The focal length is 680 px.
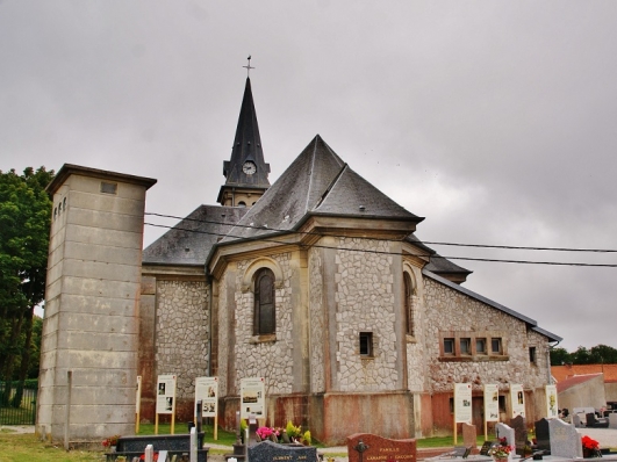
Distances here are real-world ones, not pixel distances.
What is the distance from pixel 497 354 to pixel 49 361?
15767mm

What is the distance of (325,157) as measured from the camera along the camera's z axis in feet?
84.6

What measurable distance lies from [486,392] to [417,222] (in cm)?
587

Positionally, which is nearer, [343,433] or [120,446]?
[120,446]

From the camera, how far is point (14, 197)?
31408 mm

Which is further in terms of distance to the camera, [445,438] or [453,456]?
[445,438]

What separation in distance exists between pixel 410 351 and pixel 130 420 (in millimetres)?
8970

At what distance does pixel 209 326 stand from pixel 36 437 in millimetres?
10683

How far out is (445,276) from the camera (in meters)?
34.3

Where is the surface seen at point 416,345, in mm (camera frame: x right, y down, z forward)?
(3561, 3770, 22349)

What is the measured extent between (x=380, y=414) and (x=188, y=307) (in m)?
11.2

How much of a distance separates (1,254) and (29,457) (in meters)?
17.0

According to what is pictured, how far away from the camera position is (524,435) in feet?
59.4

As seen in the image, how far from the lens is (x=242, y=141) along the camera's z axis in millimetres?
49553

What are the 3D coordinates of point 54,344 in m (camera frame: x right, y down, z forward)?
(-6.29, 2.81, 17.26)

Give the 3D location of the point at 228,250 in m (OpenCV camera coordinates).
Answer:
(-2.83, 0.68, 24.39)

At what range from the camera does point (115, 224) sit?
59.3 ft

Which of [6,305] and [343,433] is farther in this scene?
[6,305]

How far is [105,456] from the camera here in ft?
49.9

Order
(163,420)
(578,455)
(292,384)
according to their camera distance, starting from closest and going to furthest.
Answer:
(578,455), (292,384), (163,420)

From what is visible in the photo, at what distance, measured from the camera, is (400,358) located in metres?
20.6

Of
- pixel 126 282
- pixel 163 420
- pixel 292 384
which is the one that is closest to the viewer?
pixel 126 282

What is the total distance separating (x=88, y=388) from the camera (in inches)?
670
